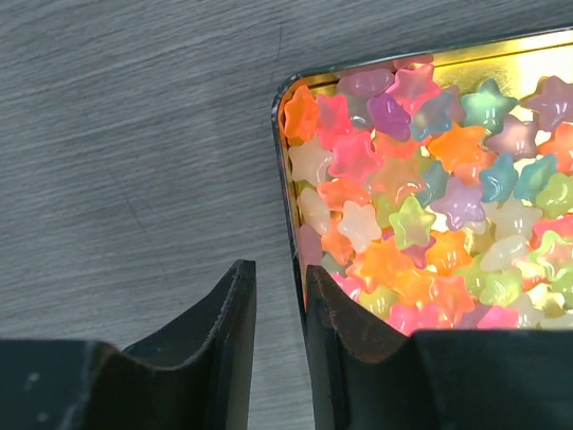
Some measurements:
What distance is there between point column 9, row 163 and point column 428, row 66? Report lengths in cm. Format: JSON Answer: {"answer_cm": 19.6}
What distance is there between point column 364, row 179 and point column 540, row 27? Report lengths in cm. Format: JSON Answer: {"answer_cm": 9.3}
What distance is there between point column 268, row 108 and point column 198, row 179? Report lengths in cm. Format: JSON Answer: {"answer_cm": 4.6}
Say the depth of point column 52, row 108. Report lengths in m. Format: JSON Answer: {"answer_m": 0.191}
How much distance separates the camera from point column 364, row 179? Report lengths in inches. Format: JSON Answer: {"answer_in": 6.9}
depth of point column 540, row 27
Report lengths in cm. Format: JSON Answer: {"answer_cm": 16.6}
